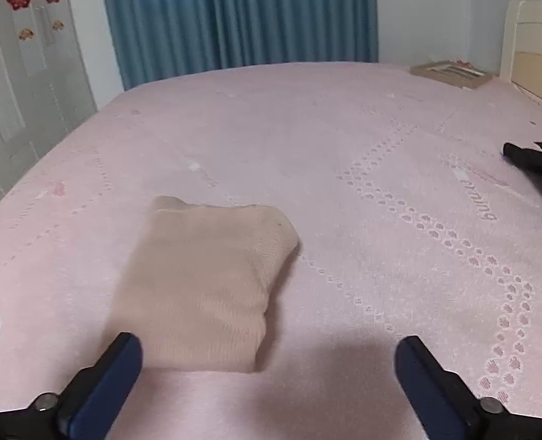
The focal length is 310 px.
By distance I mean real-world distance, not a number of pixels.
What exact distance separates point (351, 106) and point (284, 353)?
778mm

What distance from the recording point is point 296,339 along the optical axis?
1.027ft

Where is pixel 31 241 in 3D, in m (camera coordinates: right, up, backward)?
(-0.496, -0.033, -0.513)

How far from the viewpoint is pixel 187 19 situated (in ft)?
6.035

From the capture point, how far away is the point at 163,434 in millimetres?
234

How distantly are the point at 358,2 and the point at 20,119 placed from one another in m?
2.308

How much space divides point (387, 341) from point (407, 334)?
0.083ft

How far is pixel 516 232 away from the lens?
16.07 inches

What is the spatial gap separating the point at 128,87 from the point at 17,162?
1.058 meters

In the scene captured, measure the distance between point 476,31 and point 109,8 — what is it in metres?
2.673

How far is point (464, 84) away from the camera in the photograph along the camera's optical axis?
1127mm

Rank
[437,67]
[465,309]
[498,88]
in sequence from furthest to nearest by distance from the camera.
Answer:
[437,67], [498,88], [465,309]

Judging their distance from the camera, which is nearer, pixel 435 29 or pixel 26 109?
pixel 26 109

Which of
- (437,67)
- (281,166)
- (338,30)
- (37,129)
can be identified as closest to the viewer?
(281,166)

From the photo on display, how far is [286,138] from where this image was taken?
0.717m

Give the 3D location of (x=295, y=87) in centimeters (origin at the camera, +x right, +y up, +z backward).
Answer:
(9.0, 48.8, -108.0)

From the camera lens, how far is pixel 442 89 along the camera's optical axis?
3.516 ft

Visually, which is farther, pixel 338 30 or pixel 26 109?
pixel 338 30

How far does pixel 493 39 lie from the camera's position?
145.5 centimetres

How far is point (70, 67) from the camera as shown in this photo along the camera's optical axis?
1.883 metres

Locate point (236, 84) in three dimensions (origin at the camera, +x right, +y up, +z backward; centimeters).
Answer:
(-14.0, 55.5, -119.8)

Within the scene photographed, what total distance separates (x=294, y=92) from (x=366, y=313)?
896 mm

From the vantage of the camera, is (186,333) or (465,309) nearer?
(186,333)
